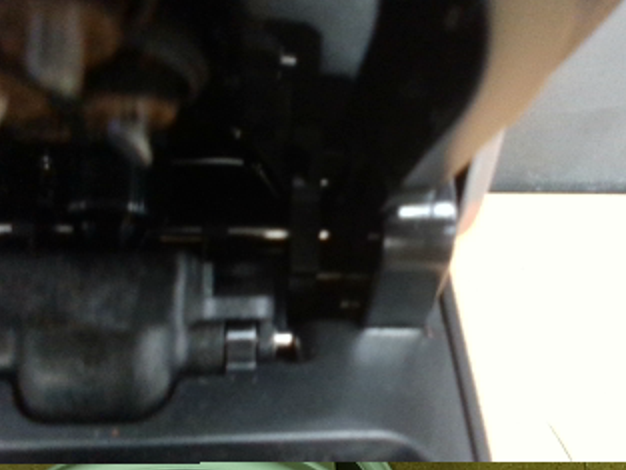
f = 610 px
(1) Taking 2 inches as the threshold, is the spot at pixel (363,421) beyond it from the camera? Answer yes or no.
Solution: yes
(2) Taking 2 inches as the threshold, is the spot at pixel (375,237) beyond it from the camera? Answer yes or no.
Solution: yes
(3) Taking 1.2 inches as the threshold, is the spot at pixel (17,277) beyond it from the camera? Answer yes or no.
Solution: yes
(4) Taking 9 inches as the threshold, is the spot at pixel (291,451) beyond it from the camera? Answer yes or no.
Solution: no
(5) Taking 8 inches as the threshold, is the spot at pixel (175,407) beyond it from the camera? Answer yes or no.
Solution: no
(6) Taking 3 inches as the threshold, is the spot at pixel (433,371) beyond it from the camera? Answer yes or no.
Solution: yes
